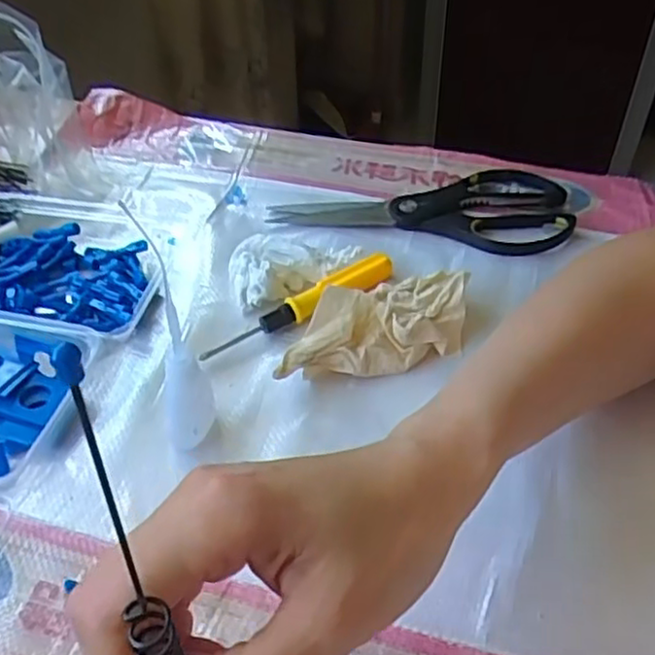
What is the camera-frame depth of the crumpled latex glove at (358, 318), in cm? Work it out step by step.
Edges: (274, 370), (461, 344)
True size across the line of sight ≈ 11.5 cm
Size in the image = sqrt((461 - 274)^2 + (370 - 344)^2) = 189 px
Focal length ≈ 690 px
Depth = focal length * true size / size in the image = 690 * 11.5 / 189 = 42.0 cm
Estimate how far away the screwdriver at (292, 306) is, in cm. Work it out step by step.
Edges: (198, 357), (391, 260)
True size across the line of sight ≈ 14.0 cm
Size in the image = sqrt((391 - 198)^2 + (357 - 260)^2) = 216 px
Depth = focal length * true size / size in the image = 690 * 14.0 / 216 = 44.7 cm
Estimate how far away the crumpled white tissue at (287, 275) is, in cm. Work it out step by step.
Edges: (241, 311), (360, 247)
True size across the line of sight ≈ 9.2 cm
Size in the image = sqrt((360 - 241)^2 + (311 - 247)^2) = 135 px
Depth = focal length * true size / size in the image = 690 * 9.2 / 135 = 47.0 cm
